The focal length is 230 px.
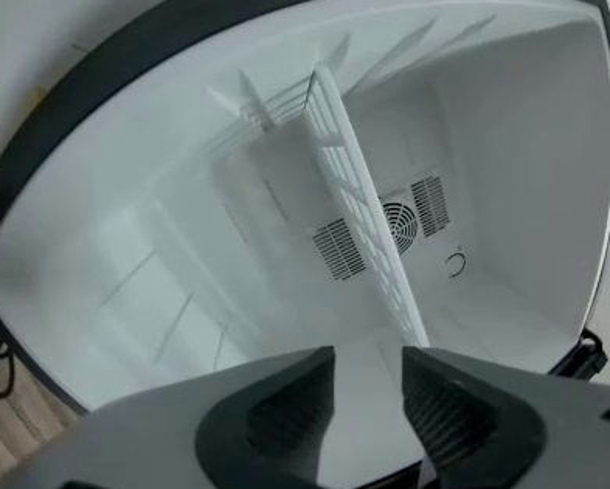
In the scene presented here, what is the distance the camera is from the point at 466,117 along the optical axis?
0.211 metres

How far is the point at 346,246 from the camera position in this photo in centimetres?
30.9

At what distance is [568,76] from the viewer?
7.8cm

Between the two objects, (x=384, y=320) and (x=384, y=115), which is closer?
(x=384, y=115)

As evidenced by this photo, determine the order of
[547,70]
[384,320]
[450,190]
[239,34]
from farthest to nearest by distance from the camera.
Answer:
1. [384,320]
2. [450,190]
3. [547,70]
4. [239,34]

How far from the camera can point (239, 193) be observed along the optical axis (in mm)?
272

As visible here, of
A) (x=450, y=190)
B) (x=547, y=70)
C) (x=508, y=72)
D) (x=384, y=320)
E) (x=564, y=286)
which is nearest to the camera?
(x=547, y=70)

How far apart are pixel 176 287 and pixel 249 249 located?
3.73 inches

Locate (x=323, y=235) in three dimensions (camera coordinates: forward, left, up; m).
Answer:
(0.301, -0.023, 0.012)

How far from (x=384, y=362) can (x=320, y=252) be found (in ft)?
0.642

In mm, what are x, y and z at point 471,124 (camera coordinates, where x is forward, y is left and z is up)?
(211, -190, 146)

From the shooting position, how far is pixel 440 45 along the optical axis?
10.4 centimetres

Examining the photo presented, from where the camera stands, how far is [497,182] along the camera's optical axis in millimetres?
216

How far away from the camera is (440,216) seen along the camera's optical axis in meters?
0.298

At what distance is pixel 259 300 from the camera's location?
331 mm

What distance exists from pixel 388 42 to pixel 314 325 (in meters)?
0.354

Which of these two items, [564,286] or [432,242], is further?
[432,242]

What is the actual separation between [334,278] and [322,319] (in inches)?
2.89

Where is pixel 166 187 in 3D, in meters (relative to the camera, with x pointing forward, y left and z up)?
(0.237, 0.145, 0.057)

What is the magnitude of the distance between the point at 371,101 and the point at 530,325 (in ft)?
1.209

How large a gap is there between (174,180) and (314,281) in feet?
0.686

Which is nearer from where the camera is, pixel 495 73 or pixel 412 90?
pixel 495 73

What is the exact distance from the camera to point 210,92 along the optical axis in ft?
0.269
